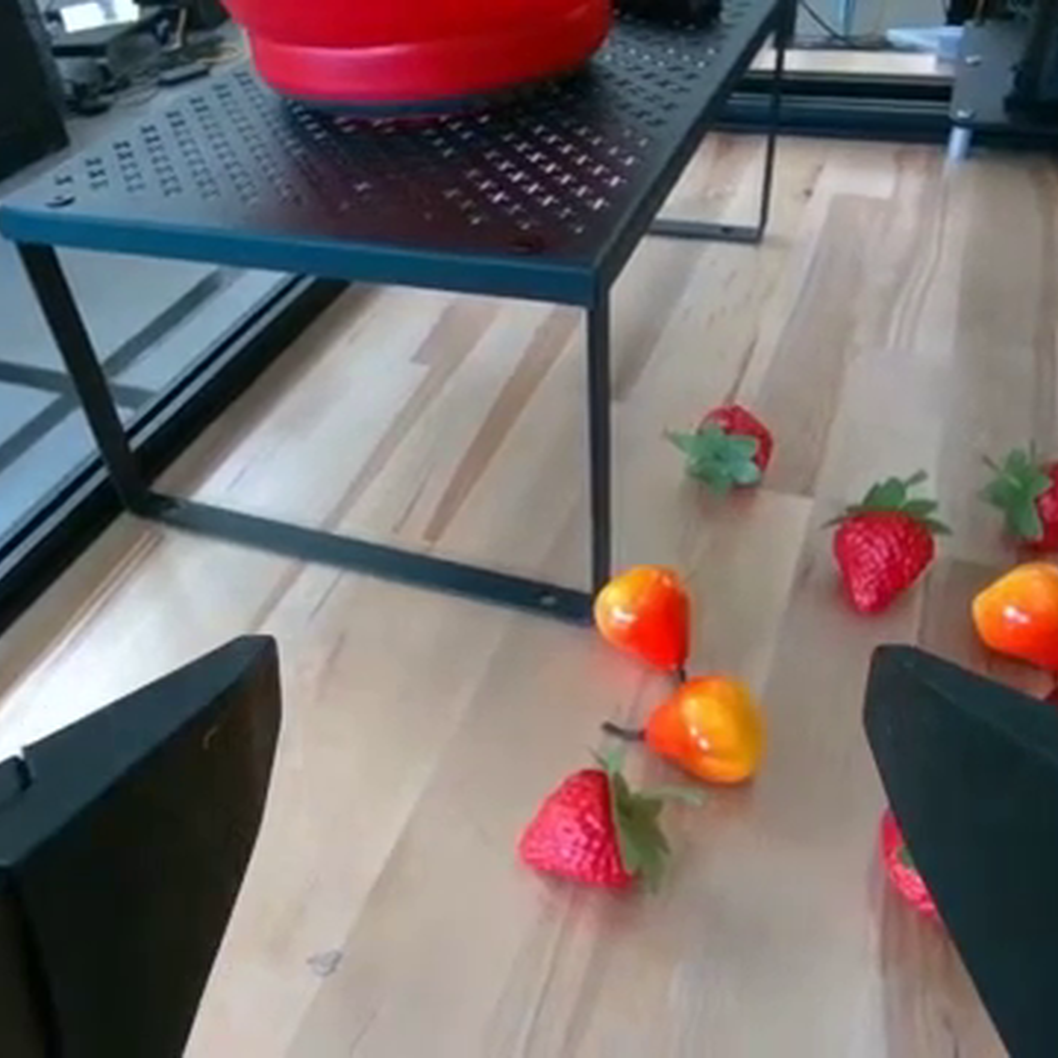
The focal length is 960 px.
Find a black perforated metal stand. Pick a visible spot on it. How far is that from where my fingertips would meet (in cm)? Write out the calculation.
Where the fingertips would meet: at (585, 703), depth ≈ 11.0 cm
Black perforated metal stand: at (480, 204), depth ≈ 28.8 cm
Ahead = object depth - fingertip depth = 28.8 - 11.0 = 17.8 cm
Right of the fingertips ≈ -1.5 cm
Down from the fingertips ≈ -12.0 cm
Distance = √(ahead² + right² + down²) = √(17.8² + (-1.5)² + (-12.0)²) = 21.5 cm
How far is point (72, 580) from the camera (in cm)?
38.2
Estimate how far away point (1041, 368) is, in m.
0.43
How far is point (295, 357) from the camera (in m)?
0.49
